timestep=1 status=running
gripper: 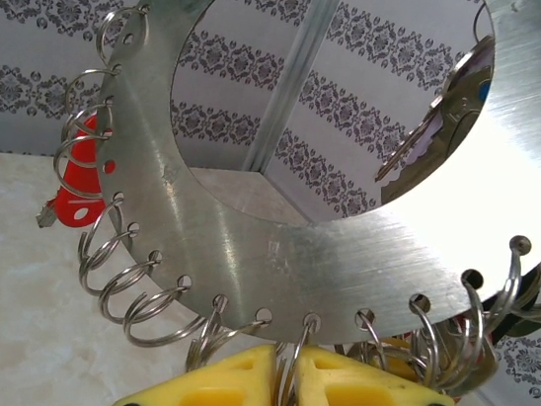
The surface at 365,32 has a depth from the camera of 71.3 cm.
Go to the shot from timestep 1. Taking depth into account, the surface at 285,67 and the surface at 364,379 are 81.1 cm apart.
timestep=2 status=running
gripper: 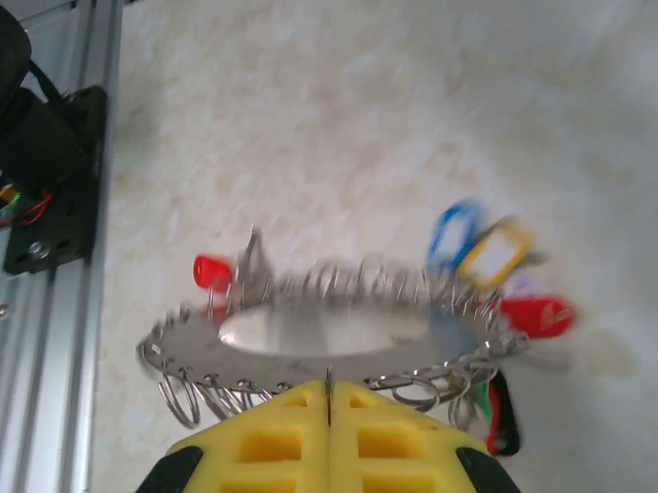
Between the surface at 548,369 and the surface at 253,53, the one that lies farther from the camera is the surface at 253,53.
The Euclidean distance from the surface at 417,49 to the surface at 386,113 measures 7.4 cm.
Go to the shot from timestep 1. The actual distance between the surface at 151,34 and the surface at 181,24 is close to 1.0 cm.
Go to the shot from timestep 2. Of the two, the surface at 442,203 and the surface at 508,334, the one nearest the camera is the surface at 508,334.
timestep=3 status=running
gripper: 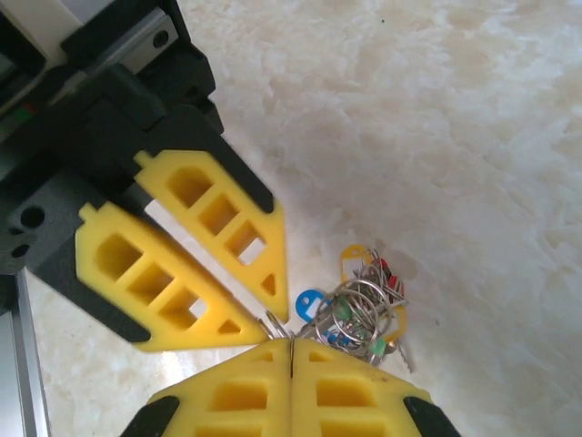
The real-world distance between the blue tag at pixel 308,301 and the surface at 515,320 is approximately 13.5 cm.
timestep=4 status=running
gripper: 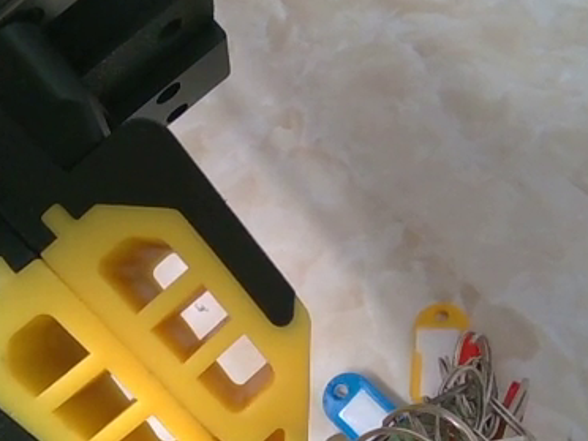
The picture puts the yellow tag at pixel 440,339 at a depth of 26.0 cm.
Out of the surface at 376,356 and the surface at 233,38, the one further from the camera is the surface at 233,38.
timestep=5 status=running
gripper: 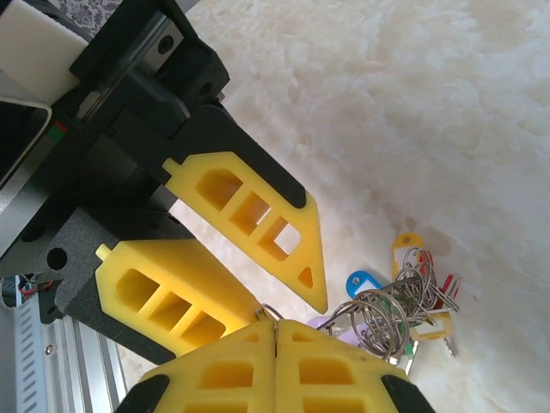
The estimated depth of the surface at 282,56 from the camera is 39.9 cm.
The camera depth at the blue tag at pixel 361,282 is 25.0 cm.
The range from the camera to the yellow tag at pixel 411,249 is 24.8 cm.
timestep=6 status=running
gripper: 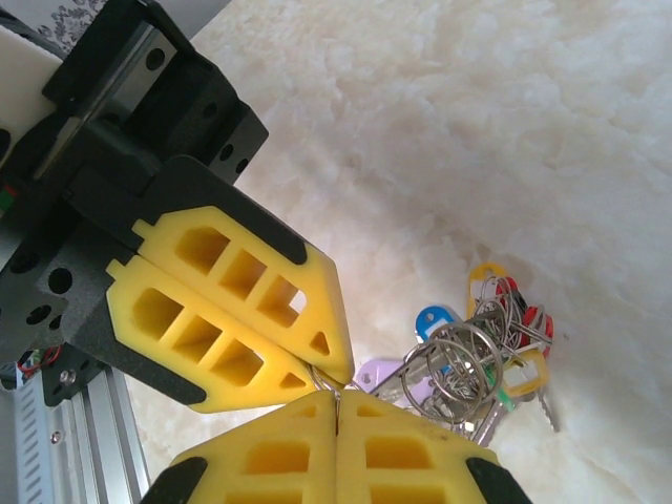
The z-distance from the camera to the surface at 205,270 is 10.0 cm.
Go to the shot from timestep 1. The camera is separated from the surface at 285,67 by 81.7 cm.
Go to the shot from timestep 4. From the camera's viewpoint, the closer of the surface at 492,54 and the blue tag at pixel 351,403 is the blue tag at pixel 351,403.
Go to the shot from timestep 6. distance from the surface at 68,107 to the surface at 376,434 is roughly 10.2 cm
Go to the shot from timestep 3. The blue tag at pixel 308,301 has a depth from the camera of 26.2 cm.
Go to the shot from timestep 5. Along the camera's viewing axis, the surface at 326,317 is 25.4 cm out.
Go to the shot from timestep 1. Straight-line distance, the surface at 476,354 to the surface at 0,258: 46.0 cm.
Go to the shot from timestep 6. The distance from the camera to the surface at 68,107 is 9.9 cm.
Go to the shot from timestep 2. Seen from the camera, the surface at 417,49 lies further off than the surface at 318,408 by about 25.5 cm.
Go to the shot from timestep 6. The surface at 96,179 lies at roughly 9.3 cm from the camera.
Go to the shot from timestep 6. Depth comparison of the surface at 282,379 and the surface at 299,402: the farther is the surface at 282,379.
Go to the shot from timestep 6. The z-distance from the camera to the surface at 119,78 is 10.0 cm.
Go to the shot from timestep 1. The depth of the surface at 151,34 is 12.3 cm.
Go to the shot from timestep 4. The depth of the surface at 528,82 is 31.1 cm.
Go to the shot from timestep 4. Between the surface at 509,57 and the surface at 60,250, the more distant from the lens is the surface at 509,57.
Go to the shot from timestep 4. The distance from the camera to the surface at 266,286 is 10.0 cm.
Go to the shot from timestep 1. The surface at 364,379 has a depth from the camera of 7.0 cm.
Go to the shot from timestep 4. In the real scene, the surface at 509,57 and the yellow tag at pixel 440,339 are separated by 15.0 cm, point to point.
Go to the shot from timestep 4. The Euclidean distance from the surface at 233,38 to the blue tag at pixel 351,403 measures 22.6 cm.
